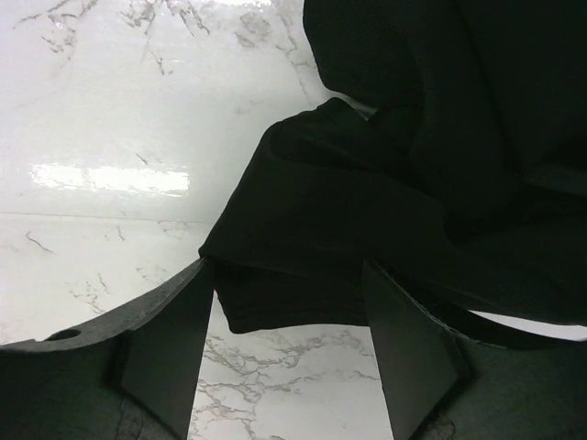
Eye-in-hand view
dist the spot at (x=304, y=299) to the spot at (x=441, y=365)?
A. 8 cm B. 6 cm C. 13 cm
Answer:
A.
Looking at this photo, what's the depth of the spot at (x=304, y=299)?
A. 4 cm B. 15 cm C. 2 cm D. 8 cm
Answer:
B.
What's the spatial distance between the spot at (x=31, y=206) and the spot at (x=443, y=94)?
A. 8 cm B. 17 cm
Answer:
B.
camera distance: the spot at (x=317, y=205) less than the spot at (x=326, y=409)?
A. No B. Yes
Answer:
B.
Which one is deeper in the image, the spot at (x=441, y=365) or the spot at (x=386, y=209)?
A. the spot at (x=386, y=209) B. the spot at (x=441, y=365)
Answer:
A.
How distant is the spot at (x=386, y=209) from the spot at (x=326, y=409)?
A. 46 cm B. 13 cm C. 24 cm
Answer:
B.
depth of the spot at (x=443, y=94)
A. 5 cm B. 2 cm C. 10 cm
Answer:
C.
